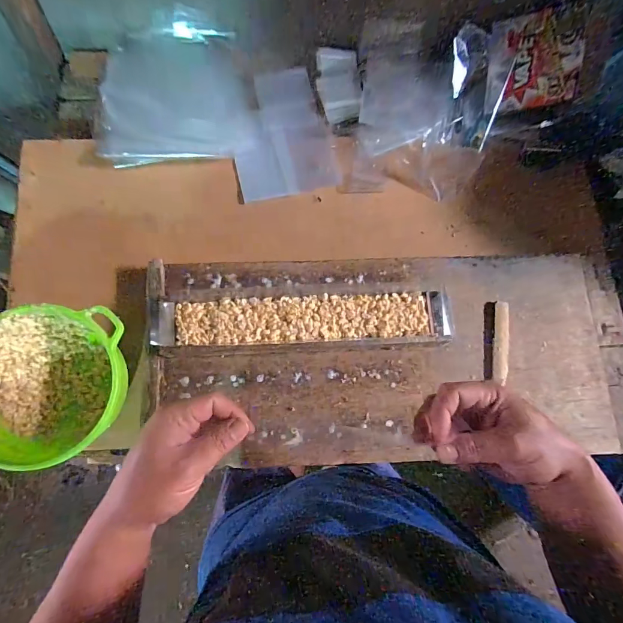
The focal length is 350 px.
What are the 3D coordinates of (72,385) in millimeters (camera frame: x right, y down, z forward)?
(-367, 116, 512)

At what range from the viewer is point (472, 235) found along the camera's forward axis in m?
0.64

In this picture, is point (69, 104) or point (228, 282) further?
point (69, 104)

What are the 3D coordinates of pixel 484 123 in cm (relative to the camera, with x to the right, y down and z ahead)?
(30.8, -33.2, 65.7)

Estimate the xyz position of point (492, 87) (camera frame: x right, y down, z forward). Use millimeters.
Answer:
(310, -383, 638)

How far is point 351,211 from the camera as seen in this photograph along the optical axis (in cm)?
64.2

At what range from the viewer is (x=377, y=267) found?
1.901 ft

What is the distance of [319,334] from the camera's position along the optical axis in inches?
19.91

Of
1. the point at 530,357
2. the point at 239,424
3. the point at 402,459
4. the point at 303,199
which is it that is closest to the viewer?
the point at 239,424

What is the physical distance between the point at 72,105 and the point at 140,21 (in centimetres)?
19.3

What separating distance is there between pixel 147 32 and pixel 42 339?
57.0cm

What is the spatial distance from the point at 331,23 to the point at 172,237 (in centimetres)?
47.9

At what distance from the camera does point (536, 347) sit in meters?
0.56

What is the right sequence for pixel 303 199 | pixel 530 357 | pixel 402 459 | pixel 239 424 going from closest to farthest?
1. pixel 239 424
2. pixel 402 459
3. pixel 530 357
4. pixel 303 199

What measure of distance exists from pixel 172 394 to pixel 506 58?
76.7cm

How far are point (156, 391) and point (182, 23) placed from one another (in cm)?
65.5

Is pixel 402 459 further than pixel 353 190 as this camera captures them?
No

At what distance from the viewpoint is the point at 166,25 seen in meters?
0.65

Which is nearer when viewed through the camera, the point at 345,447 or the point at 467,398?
the point at 467,398

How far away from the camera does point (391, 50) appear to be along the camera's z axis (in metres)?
0.66

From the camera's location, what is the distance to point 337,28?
0.66m

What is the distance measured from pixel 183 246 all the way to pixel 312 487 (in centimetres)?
41.9

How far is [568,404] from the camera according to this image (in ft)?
1.77
